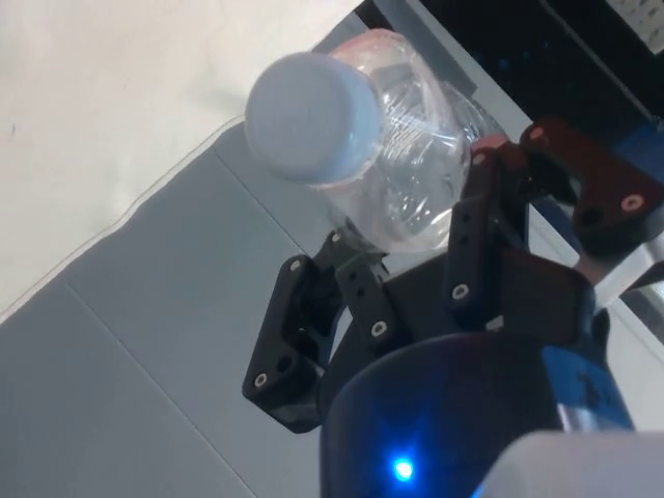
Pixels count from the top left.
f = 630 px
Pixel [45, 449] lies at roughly 115.6 centimeters from the camera.
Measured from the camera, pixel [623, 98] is 192.2 centimeters away.
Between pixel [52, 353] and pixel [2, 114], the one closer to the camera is pixel [2, 114].
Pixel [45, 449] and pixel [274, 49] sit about 90.2 centimeters from each other.
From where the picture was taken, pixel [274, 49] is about 61.4 centimeters away.
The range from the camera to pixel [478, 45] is 201.4 centimeters.
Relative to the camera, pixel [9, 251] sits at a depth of 54.3 centimeters.
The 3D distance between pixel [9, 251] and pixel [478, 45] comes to 177.7 centimeters.
